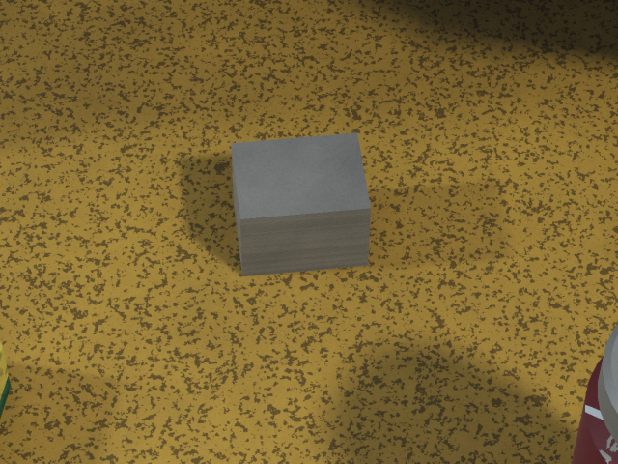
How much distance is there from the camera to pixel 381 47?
750 mm

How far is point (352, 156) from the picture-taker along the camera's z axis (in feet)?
2.206

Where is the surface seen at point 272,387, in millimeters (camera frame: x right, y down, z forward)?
(-12, 52, 650)

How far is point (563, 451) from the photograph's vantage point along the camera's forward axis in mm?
634

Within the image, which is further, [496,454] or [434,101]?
[434,101]

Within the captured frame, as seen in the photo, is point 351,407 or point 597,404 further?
point 351,407

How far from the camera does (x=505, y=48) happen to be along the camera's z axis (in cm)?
75.0

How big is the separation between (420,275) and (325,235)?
3.9 centimetres

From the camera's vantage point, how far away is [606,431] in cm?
51.4

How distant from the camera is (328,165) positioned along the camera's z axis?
0.670 metres

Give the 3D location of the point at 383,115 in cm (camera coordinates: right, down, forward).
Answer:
(2.8, -4.4, 72.8)

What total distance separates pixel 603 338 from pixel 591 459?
14.6 centimetres

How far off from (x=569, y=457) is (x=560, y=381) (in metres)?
0.030

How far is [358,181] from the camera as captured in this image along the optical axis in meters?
0.665

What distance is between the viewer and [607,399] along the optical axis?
1.656 ft

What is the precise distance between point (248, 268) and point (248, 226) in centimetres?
2.3

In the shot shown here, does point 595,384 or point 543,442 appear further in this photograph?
point 543,442
